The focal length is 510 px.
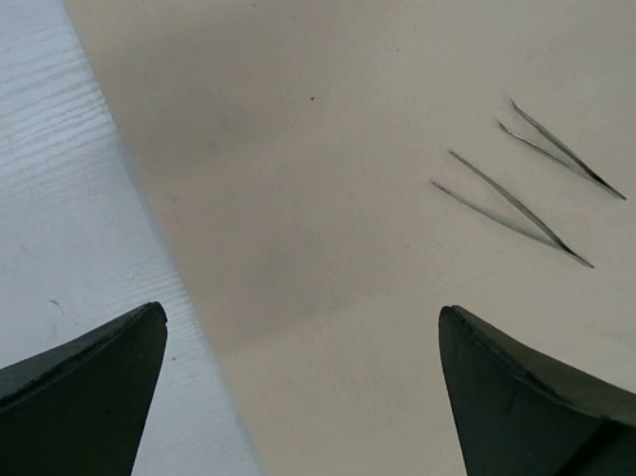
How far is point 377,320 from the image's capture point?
0.310m

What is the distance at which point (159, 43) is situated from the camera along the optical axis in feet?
0.793

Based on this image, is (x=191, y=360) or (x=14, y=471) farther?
(x=191, y=360)

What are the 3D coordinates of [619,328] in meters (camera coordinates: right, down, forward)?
(0.222, 0.067, 0.365)

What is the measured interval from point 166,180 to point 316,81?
0.302ft

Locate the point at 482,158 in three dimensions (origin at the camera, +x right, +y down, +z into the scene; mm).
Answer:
(97, -47, 301)

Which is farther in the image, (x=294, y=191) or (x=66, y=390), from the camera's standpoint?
(x=294, y=191)

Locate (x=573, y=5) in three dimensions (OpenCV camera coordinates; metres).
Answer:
(0.147, -0.134, 0.292)

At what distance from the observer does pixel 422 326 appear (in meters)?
0.320

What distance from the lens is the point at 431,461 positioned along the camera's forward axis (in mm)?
350

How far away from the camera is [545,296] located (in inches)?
13.37

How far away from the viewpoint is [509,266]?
1.069ft

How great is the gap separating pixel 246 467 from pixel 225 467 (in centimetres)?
1.3

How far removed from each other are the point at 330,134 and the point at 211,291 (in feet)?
0.351

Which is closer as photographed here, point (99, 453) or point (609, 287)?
point (99, 453)

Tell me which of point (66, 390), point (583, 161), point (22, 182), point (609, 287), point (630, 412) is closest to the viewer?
point (630, 412)

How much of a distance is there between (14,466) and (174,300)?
0.201m

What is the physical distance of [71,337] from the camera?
0.265m

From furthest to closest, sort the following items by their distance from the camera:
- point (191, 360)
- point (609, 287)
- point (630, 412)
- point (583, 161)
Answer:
point (609, 287) > point (583, 161) > point (191, 360) > point (630, 412)

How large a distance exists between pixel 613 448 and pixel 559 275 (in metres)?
0.306

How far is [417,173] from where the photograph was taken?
0.293 metres

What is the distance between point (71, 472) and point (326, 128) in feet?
0.700

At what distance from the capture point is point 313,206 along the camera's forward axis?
28.1cm
